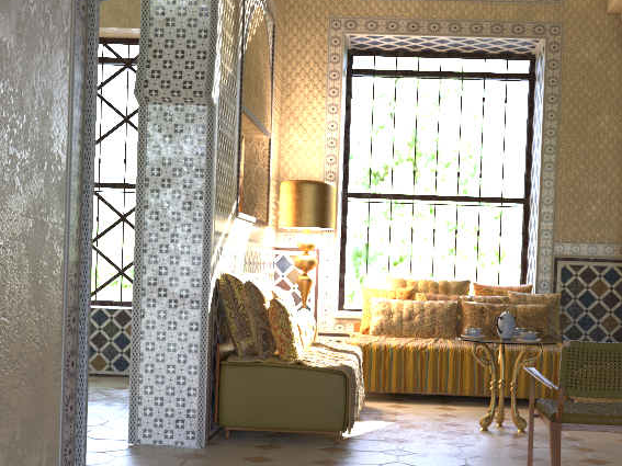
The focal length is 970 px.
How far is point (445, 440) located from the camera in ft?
31.4

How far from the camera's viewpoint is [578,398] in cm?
1116

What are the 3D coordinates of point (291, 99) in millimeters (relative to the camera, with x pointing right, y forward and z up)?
(-274, 13878, 1881)

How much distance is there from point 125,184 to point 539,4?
256 inches

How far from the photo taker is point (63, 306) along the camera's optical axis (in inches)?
200

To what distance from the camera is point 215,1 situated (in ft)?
29.1

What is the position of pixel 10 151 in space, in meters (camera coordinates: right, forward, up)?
(-1.32, 4.36, 0.35)

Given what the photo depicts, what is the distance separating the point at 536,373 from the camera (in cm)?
772

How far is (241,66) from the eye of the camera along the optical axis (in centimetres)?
1038

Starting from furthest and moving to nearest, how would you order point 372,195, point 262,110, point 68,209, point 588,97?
point 372,195, point 588,97, point 262,110, point 68,209

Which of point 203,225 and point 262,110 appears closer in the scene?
point 203,225

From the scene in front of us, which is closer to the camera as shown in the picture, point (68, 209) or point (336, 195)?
point (68, 209)

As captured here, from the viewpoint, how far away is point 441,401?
12377 mm

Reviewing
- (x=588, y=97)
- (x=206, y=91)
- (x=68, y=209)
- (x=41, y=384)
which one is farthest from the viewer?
(x=588, y=97)

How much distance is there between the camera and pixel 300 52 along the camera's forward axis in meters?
13.9

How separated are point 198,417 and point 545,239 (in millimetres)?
6586

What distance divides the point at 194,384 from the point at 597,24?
8128 mm

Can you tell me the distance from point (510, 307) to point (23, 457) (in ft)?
30.1

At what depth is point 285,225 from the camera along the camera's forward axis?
41.9 feet

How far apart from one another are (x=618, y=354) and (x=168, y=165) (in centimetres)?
427

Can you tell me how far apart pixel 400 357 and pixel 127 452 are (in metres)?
4.69

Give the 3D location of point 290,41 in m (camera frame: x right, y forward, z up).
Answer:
(-0.29, 13.89, 2.69)

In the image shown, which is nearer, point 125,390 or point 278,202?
point 125,390
